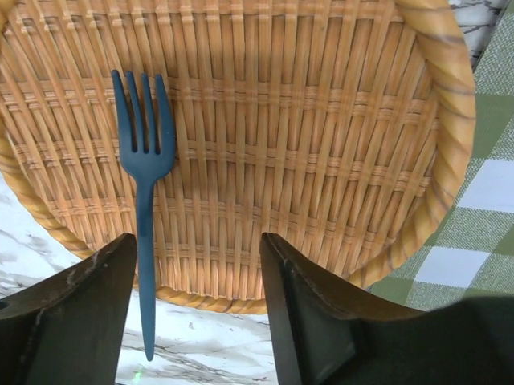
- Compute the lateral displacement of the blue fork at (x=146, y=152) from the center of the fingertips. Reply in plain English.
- Something like 2.1 centimeters to the left.
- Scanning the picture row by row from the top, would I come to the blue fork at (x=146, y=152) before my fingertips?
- Yes.
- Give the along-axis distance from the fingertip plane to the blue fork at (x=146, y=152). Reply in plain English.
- Around 2.2 centimeters to go.
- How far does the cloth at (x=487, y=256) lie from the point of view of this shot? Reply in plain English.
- 15.6 centimeters from the camera.
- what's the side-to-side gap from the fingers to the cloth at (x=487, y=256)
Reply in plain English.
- 13.0 centimeters to the right, roughly.
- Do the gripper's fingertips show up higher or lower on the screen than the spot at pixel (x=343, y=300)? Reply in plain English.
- In the shot, the gripper's fingertips appear higher than the spot at pixel (x=343, y=300).
